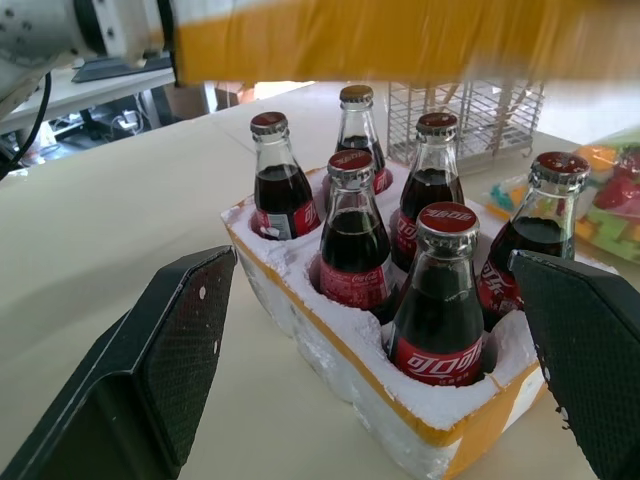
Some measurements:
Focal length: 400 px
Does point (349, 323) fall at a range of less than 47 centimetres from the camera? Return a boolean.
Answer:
true
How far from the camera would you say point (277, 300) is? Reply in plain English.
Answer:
It's roughly 31.3 centimetres from the lens.
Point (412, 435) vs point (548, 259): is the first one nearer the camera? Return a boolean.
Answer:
false
